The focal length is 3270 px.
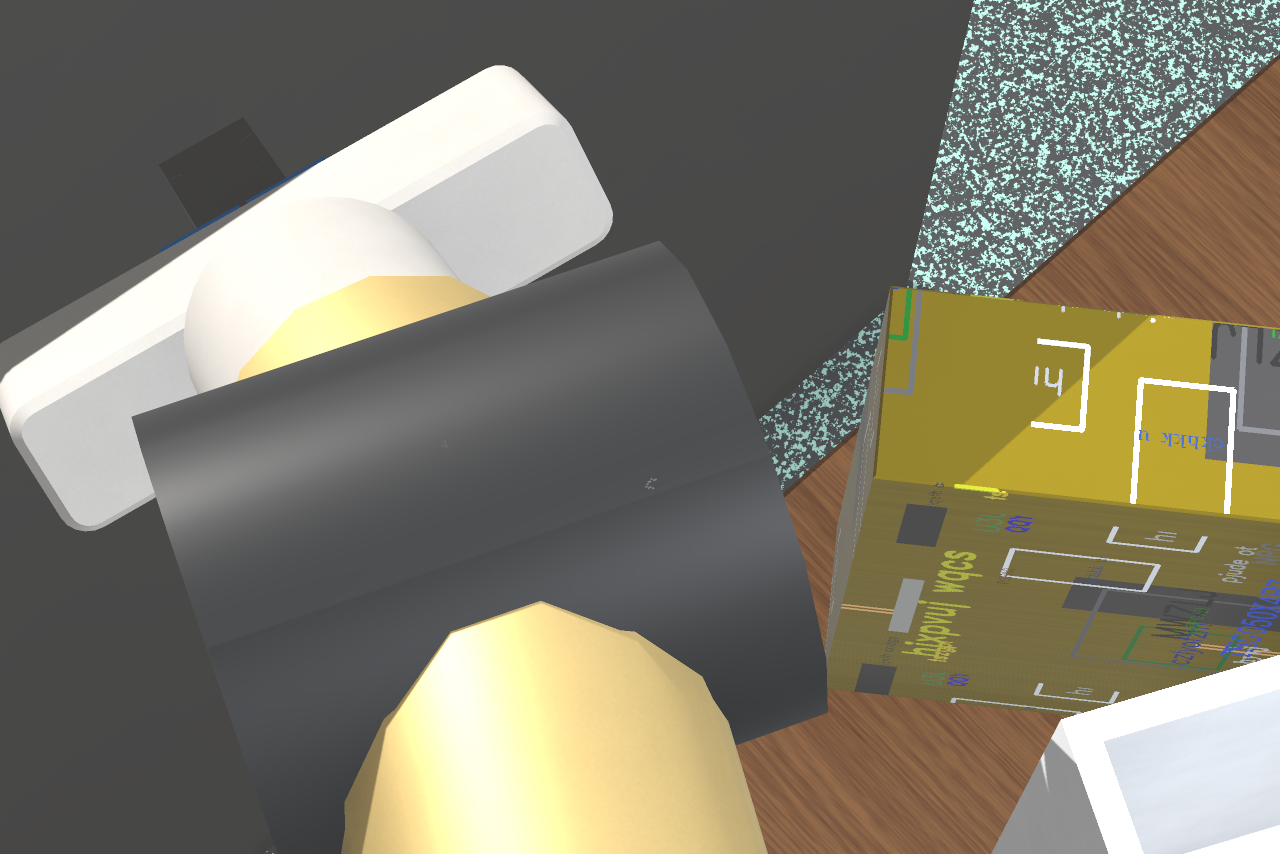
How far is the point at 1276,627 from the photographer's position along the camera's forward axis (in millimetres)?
984

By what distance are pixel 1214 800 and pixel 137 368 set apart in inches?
15.49

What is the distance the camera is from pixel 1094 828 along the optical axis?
34.24 inches

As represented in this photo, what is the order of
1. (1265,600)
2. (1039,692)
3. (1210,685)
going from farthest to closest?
1. (1039,692)
2. (1265,600)
3. (1210,685)

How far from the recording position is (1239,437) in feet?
2.966

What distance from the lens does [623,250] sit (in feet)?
5.110

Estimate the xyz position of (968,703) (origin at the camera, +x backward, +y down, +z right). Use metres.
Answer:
(-1.100, 0.093, 0.111)

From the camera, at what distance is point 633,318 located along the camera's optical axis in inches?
25.06

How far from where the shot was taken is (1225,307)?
1.153 metres

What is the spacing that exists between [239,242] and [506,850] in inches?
8.91

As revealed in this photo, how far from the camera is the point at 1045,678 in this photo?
106.2 centimetres

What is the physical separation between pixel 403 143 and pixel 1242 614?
12.43 inches

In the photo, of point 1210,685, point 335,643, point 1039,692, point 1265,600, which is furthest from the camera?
point 1039,692

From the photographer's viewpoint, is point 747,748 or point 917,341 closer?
point 917,341

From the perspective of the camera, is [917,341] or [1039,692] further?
[1039,692]

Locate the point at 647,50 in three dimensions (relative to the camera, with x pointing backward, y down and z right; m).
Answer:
(-1.376, -0.159, 0.003)

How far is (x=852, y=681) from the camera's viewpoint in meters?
1.091

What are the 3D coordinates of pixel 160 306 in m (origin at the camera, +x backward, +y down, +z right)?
(-0.793, -0.029, -0.116)

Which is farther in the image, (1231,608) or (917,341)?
(1231,608)

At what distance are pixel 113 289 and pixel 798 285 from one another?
1.052 m

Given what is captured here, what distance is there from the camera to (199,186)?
87.8cm

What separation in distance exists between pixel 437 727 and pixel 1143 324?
366 mm

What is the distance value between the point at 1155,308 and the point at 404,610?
0.590m
